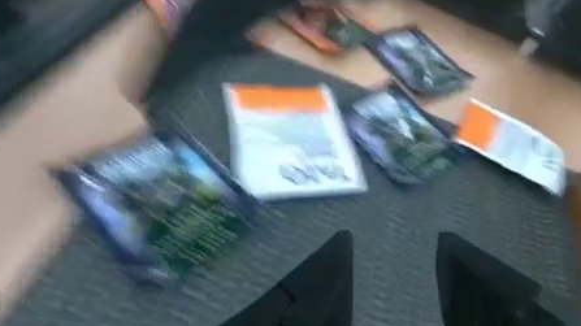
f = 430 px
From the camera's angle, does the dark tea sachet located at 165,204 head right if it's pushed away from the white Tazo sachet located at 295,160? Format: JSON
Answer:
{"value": "no"}
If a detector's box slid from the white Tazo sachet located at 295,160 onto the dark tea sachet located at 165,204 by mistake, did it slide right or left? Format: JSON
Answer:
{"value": "left"}
